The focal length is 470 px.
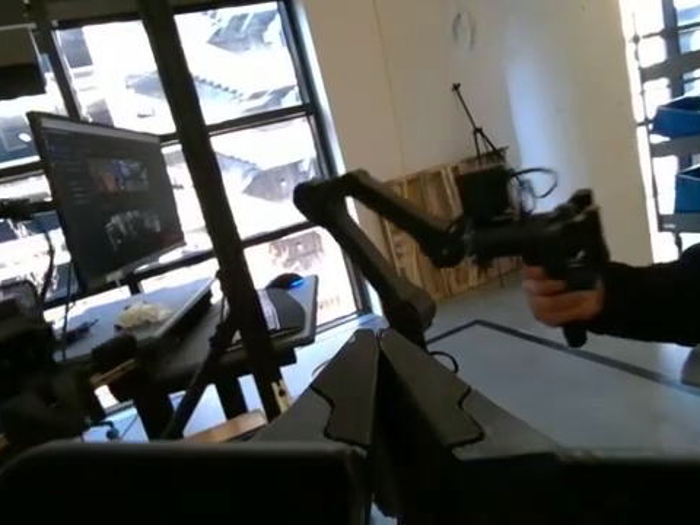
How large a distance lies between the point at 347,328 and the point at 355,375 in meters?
3.722

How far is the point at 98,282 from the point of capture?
0.986 m

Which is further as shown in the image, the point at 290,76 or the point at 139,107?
the point at 290,76

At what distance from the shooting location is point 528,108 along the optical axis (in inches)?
130.47

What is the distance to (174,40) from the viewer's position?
23.45 inches

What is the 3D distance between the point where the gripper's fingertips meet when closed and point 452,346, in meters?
3.133

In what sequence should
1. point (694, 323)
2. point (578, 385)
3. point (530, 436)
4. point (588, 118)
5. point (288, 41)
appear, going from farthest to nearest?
point (288, 41) > point (588, 118) > point (578, 385) > point (694, 323) > point (530, 436)

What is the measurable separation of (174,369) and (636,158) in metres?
3.302

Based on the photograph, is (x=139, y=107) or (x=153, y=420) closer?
(x=153, y=420)

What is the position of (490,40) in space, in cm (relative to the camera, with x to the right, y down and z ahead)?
(97.1, -154.0, 331.4)

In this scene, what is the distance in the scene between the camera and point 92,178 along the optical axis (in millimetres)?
1046

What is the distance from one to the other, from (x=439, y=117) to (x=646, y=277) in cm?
319.0

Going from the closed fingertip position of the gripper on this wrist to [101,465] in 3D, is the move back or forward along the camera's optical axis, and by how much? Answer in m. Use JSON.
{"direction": "back", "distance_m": 0.076}

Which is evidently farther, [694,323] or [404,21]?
[404,21]

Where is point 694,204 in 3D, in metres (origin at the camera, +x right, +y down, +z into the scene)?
(2.321, -0.388, 3.267)

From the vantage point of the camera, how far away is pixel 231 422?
0.848 metres

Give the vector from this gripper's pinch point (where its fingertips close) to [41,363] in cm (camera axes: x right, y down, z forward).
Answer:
(-28.8, 7.3, 30.6)

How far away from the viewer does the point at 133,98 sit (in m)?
3.157

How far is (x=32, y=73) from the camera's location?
285.5cm

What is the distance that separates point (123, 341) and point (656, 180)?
3757mm

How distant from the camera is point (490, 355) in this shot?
9.478ft

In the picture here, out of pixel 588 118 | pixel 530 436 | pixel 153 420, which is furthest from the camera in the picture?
pixel 588 118

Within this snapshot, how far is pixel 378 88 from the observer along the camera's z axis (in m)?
3.412

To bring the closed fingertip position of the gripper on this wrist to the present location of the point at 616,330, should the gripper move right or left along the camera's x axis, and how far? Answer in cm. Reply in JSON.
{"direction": "right", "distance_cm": 32.3}

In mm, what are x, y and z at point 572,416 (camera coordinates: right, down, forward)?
(975, 677, 2103)

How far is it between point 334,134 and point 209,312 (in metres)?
2.255

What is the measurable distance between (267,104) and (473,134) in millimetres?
1570
